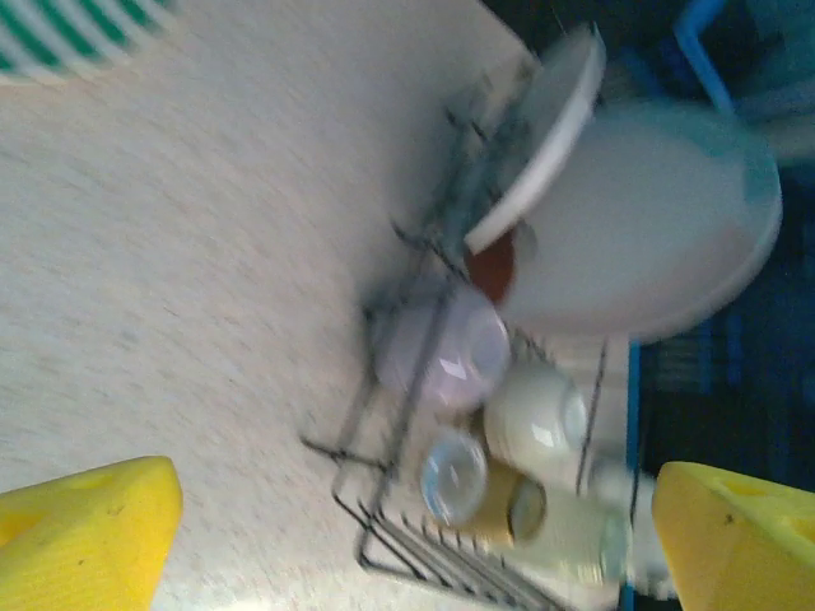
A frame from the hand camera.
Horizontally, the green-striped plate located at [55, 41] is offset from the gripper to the left.
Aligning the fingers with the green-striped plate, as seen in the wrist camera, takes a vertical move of 3.1 inches up.
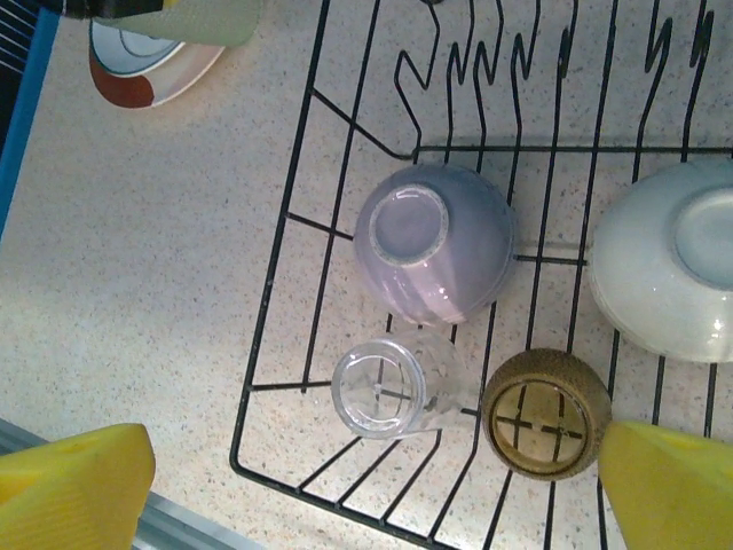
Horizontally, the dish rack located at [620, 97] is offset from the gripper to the right.
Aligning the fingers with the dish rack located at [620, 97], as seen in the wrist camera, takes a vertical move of 1.9 inches up.
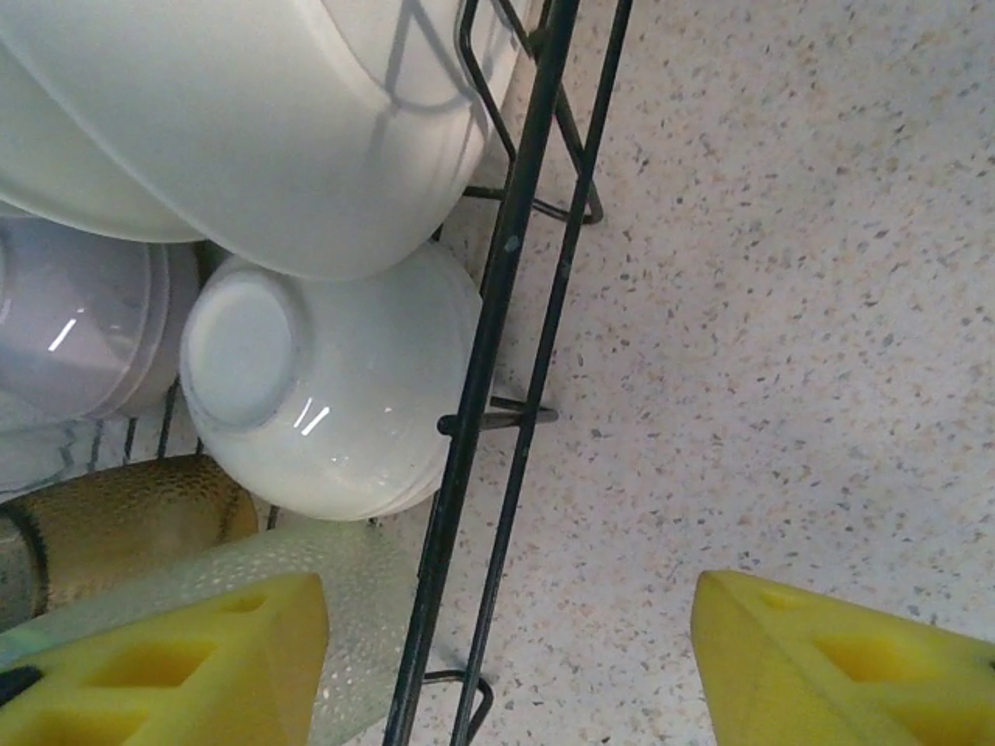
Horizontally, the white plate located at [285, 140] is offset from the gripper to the left.
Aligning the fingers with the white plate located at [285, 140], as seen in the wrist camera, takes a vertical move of 2.4 inches up.
